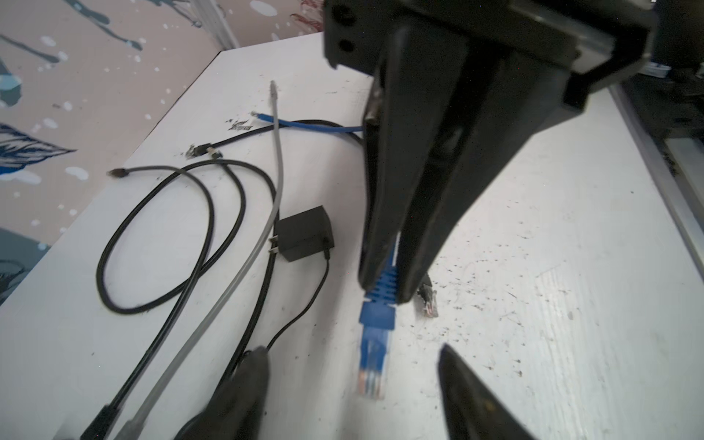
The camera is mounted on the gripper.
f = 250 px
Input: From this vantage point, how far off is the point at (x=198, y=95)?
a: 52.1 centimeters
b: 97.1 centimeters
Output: a: 52.1 centimeters
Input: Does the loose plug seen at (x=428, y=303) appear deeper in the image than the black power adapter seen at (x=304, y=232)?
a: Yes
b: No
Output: b: No
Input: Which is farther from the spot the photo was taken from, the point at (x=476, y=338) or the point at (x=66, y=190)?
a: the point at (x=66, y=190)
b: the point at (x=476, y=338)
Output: a: the point at (x=66, y=190)
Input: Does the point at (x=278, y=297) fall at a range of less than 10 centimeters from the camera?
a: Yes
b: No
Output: b: No
